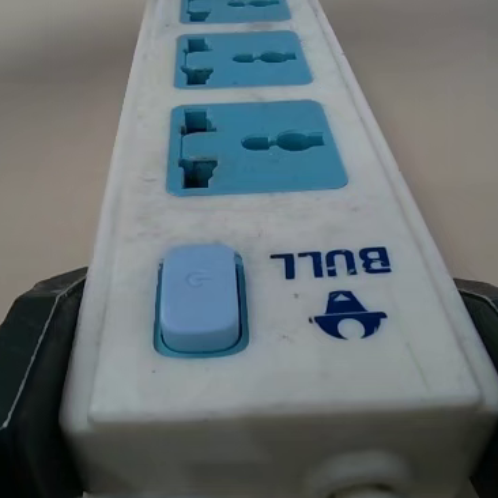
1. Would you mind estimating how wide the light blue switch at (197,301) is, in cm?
1.2 centimetres
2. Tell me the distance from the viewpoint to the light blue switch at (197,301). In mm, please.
71 millimetres
